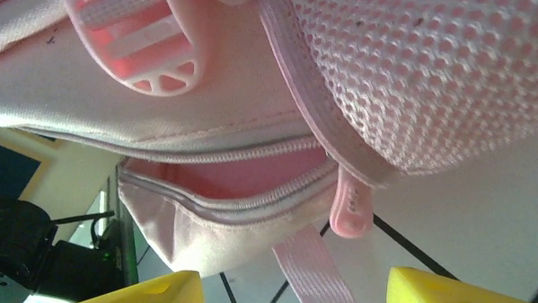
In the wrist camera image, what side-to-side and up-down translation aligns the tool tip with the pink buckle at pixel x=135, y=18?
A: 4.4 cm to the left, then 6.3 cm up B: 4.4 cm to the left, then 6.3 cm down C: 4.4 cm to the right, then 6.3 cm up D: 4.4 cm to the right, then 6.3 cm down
A
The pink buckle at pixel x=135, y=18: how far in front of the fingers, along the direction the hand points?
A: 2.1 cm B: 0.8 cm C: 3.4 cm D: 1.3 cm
C
